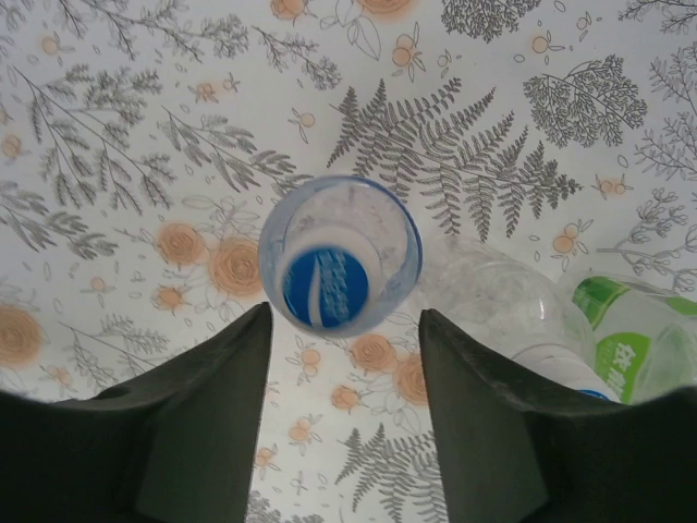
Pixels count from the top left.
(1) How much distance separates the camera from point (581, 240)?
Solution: 27.5 cm.
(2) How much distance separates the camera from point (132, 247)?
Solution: 28.1 cm.
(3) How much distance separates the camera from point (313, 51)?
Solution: 25.3 cm.
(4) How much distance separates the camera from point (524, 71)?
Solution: 25.3 cm.
